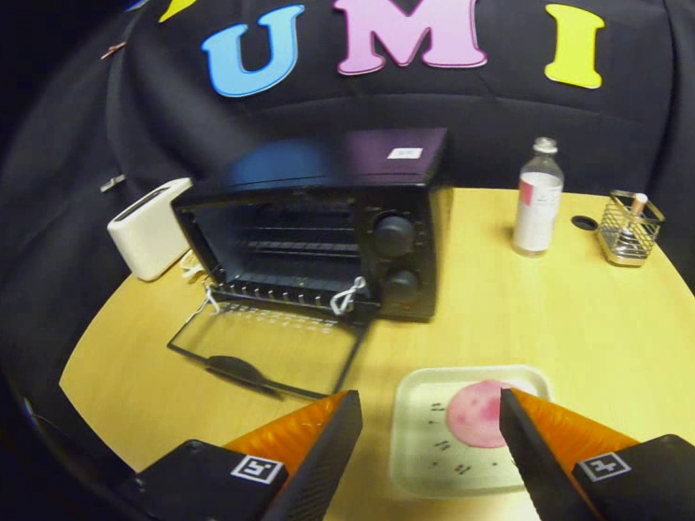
the spot at (295, 143)/the pale square tray at (420, 457) farther from lens = spot at (295, 143)
the toaster oven at (327, 232) range from camera (centimetres) = 46.6
the wooden table at (570, 326) distance to camera (centimetres) = 28.8
line length the pale square tray at (420, 457) to the food at (475, 414) (centimetres) = 7.2
depth of the food at (475, 414) (centimetres) = 24.0
